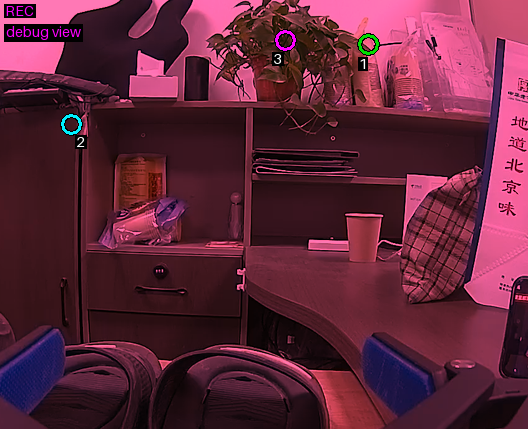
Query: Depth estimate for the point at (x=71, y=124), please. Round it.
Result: The scene depth at the point at (x=71, y=124) is 107 centimeters.
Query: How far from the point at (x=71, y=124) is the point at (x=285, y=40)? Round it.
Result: The vector from the point at (x=285, y=40) to the point at (x=71, y=124) has a length of 56 centimeters.
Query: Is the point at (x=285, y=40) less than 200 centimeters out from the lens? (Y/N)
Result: Y
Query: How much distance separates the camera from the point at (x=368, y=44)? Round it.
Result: The camera is separated from the point at (x=368, y=44) by 119 centimeters.
